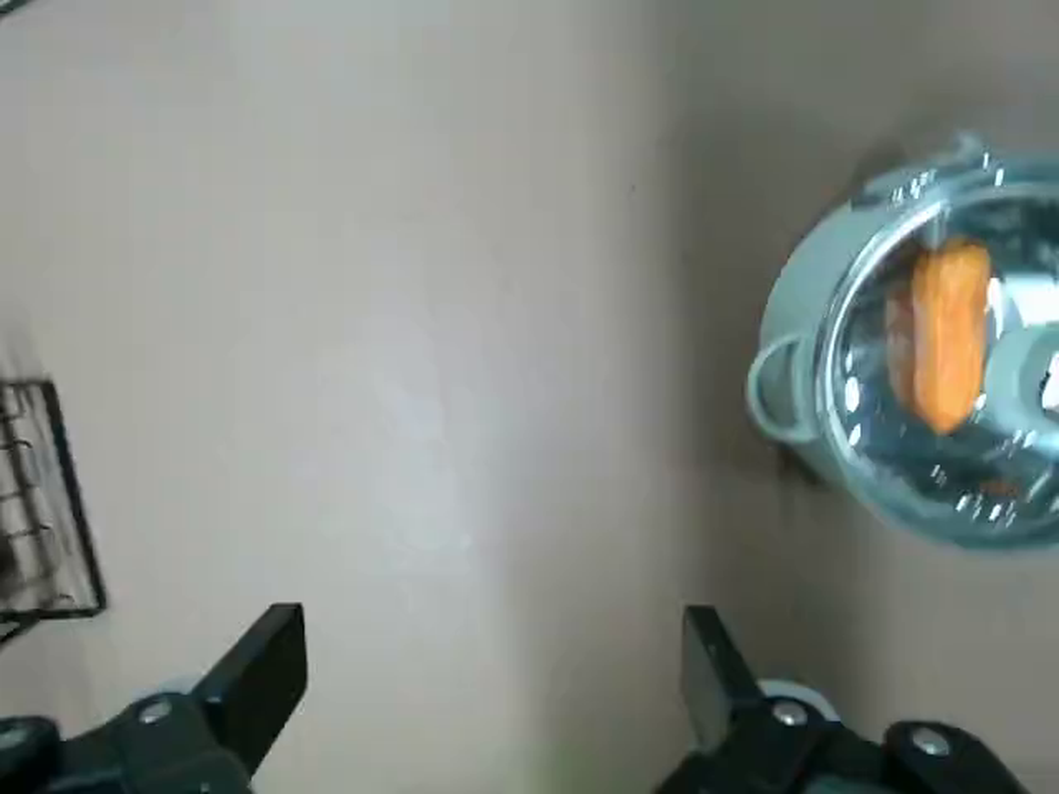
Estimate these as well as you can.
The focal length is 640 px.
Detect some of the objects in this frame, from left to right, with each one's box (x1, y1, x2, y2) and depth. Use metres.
1. black wire basket: [0, 379, 108, 647], 0.615 m
2. clear glass lid: [817, 162, 1059, 548], 0.442 m

